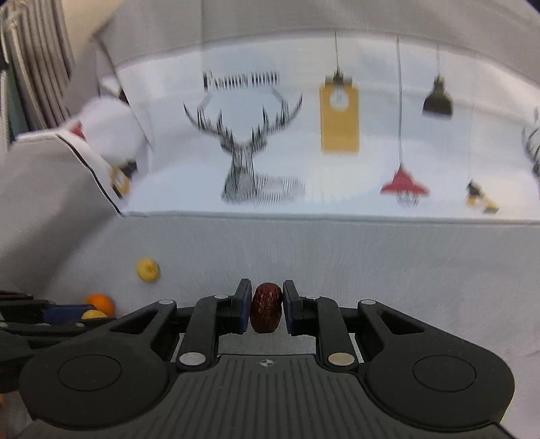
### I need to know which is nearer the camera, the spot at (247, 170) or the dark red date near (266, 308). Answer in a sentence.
Of the spot at (247, 170) and the dark red date near (266, 308), the camera is closer to the dark red date near (266, 308).

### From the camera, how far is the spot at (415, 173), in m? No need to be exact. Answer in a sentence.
The spot at (415, 173) appears at a camera distance of 0.35m.

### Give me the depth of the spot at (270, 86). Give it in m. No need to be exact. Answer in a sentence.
The distance from the camera to the spot at (270, 86) is 0.36m.

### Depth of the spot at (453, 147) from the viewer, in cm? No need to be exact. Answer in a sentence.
The spot at (453, 147) appears at a camera distance of 32cm.

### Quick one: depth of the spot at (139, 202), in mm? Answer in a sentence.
In this image, the depth of the spot at (139, 202) is roughly 397mm.

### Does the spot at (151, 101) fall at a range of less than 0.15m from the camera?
No

